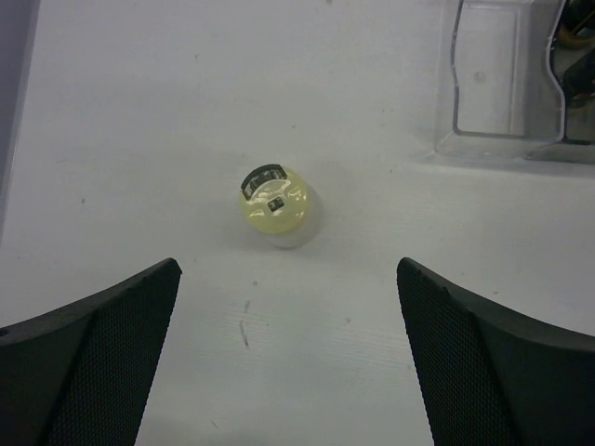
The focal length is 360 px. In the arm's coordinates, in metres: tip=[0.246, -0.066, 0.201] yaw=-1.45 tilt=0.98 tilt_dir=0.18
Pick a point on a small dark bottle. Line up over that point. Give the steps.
Small dark bottle: at (577, 28)
Going straight down, the gripper lands at: (309, 280)
Gap right in the picture ≈ 0.236 m
Gap up in the picture ≈ 0.217 m
Picture right, in the arm's axes = (cos(yaw), sin(yaw)) = (cos(-1.45), sin(-1.45)) = (0.121, -0.993)
Picture up, in the arm's axes = (-sin(yaw), cos(yaw)) = (0.993, 0.121)
Move = gap right × picture right + gap up × picture up = 0.236 × (0.121, -0.993) + 0.217 × (0.993, 0.121) = (0.244, -0.208) m
New position = tip + move = (0.246, -0.066) + (0.244, -0.208) = (0.490, -0.274) m
Length of the move = √(0.244² + (-0.208)²) = 0.321 m
Lined up to begin with (within 0.02 m)? 0.321 ≥ 0.02, so no
